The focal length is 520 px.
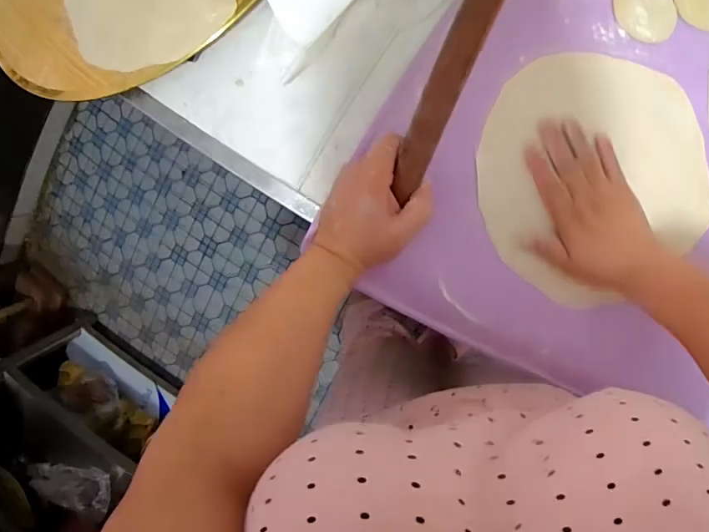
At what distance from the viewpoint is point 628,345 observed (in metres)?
0.459

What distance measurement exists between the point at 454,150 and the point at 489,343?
18.4 centimetres

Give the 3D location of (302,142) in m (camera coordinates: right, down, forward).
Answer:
(-0.049, -0.108, 0.454)

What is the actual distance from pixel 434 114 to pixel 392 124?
0.329 ft

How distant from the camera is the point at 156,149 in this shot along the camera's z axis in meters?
1.270

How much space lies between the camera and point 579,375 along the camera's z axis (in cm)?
47.4

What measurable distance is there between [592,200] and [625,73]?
0.438 ft

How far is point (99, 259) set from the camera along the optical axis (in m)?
1.338

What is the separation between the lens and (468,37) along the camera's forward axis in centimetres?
30.2

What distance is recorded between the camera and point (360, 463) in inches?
9.19

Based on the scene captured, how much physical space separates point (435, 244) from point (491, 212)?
0.058 metres

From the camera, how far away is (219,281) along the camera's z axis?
1.294 metres

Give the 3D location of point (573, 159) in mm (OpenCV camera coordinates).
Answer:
(194, -96, 425)

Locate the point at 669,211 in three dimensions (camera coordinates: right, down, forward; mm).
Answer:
(307, -52, 437)

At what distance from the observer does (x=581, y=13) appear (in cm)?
40.9

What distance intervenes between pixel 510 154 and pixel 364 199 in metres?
0.149

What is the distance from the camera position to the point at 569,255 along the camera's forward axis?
1.386 feet

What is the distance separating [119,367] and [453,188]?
1.131 m
